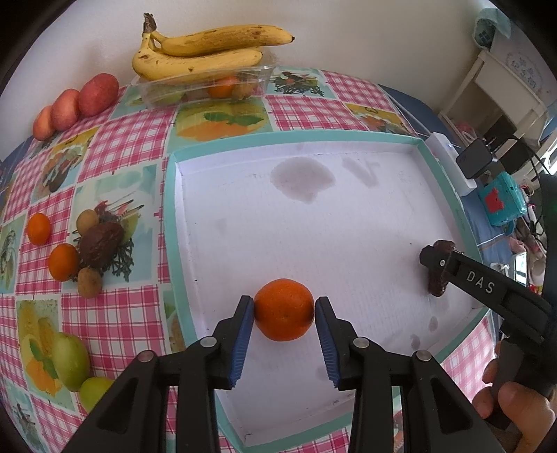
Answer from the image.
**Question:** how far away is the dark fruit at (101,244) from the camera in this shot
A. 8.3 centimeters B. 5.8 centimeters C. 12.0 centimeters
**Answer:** C

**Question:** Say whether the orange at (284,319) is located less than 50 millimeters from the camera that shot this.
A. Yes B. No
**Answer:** B

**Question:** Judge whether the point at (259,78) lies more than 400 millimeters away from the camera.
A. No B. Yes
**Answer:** A

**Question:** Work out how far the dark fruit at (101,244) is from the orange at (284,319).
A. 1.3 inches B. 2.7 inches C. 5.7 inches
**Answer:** C

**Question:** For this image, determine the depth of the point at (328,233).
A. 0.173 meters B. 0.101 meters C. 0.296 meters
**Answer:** A

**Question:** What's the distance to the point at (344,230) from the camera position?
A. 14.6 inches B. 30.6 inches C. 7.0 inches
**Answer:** C

